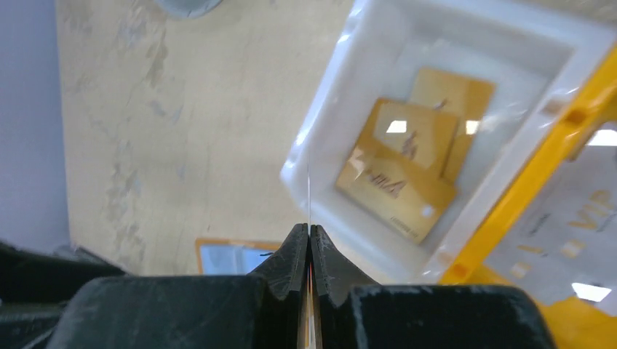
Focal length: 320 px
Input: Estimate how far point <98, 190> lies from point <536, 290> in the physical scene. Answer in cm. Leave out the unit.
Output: 59.7
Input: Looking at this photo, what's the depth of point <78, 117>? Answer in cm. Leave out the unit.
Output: 53.0
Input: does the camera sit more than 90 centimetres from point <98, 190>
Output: no
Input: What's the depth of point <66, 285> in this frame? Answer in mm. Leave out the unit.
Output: 259
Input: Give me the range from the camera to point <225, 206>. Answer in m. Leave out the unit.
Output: 0.365
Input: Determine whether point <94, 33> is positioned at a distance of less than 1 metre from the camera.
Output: yes
